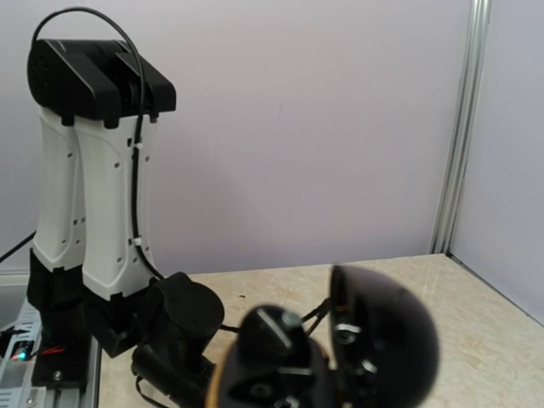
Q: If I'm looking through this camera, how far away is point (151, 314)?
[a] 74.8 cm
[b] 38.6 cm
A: [b]
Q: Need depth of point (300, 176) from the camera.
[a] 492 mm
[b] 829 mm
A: [b]
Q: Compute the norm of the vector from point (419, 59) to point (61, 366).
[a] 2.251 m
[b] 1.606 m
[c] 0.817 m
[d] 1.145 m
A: [c]
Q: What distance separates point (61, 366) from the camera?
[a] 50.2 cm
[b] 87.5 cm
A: [a]
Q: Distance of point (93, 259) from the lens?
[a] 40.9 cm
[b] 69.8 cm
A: [a]
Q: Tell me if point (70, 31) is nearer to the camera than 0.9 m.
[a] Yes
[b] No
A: [a]
